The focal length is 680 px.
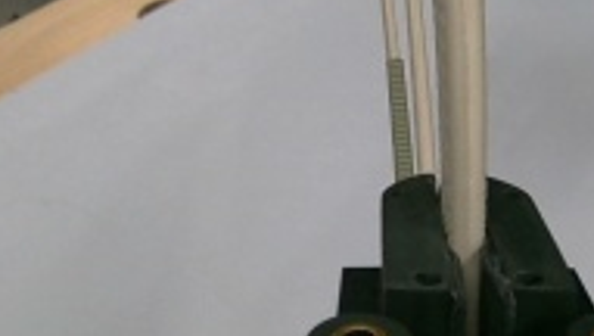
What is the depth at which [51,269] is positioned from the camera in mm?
369

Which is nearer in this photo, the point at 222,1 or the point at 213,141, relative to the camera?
the point at 213,141

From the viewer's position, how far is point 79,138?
0.438m

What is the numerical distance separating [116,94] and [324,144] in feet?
0.475

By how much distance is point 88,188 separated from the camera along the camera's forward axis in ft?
1.342

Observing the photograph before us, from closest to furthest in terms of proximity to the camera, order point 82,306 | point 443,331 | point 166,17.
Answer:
point 443,331 < point 82,306 < point 166,17

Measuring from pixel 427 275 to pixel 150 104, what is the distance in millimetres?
397

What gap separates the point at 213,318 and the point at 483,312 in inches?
10.72

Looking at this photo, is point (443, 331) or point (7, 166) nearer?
point (443, 331)

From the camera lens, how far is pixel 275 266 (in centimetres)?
36.6

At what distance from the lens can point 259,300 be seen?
0.350 m

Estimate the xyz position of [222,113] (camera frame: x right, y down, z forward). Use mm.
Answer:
(-47, -35, 451)

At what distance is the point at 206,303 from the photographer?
35.1 centimetres

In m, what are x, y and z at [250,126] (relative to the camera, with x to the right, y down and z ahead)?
(-0.028, -0.027, 0.443)

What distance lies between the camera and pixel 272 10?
534mm

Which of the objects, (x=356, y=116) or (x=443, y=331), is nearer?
(x=443, y=331)

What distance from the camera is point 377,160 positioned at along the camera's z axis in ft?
1.372

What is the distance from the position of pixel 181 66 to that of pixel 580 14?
315 millimetres

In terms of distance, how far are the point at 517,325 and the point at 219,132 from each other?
373 mm

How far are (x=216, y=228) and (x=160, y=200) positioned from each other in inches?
1.55

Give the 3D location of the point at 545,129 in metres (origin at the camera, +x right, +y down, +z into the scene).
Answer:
(0.166, -0.026, 0.434)

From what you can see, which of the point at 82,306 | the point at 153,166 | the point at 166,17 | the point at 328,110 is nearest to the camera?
the point at 82,306

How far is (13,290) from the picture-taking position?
36.0 cm
